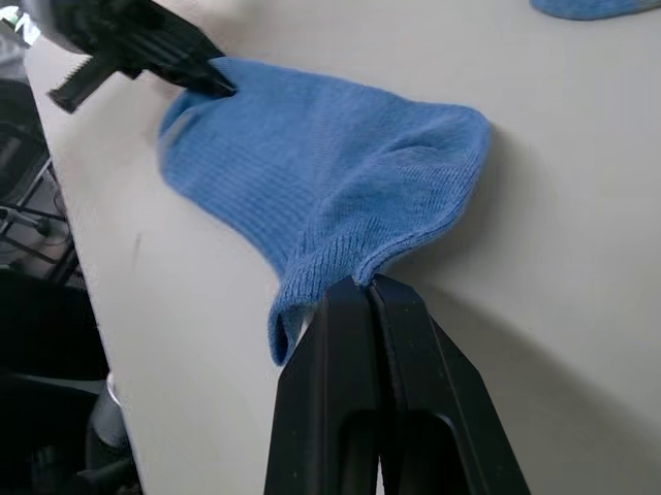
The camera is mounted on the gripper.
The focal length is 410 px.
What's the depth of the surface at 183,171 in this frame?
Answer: 21.0 cm
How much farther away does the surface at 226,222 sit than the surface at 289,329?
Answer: 6.4 cm
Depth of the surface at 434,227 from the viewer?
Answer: 10.4 cm
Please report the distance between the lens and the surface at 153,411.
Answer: 16.7 cm
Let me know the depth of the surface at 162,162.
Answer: 22.5 cm
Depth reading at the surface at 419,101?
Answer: 14.3 cm
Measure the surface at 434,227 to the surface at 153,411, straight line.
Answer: 13.8 cm
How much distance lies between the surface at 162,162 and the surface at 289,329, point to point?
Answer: 15.5 cm
